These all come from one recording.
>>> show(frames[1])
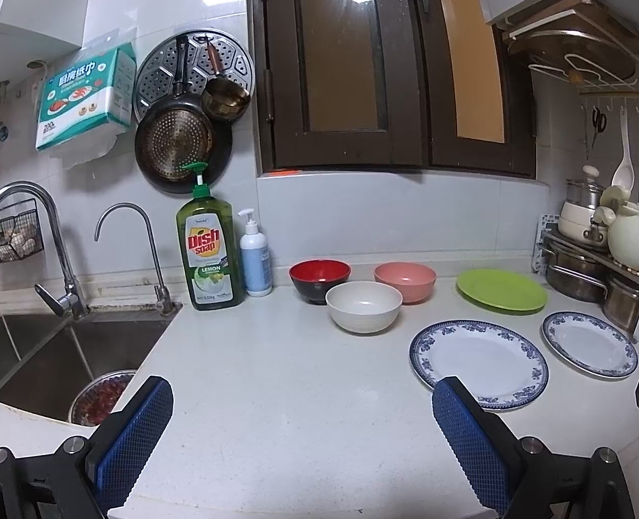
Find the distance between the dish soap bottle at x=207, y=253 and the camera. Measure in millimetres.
568
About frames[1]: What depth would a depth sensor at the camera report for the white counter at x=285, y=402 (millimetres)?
358
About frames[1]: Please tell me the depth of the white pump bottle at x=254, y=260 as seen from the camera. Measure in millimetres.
631
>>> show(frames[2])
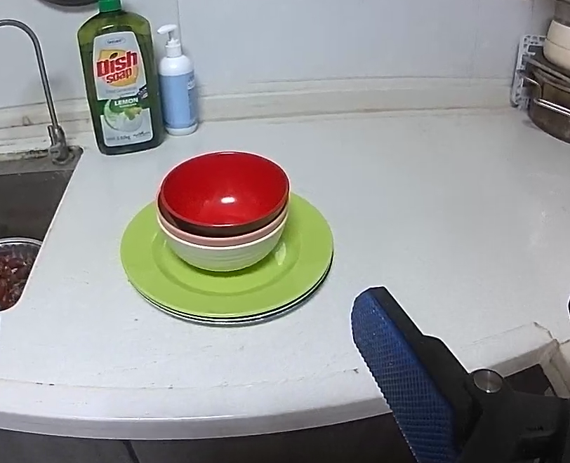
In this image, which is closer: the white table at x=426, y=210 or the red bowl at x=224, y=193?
red bowl
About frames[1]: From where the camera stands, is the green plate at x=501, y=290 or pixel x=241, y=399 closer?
pixel x=241, y=399
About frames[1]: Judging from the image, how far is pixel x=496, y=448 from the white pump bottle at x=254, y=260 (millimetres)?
598
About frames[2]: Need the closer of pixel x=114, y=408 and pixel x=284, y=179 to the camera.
pixel x=114, y=408
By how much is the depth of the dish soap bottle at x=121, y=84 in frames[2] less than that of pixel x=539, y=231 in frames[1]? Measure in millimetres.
123
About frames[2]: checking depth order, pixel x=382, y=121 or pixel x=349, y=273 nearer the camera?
pixel x=349, y=273
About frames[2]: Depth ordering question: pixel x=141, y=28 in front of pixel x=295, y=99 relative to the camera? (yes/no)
Yes.
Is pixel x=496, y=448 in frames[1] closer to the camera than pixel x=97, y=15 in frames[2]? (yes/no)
Yes.
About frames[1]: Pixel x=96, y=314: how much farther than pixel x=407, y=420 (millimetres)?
309
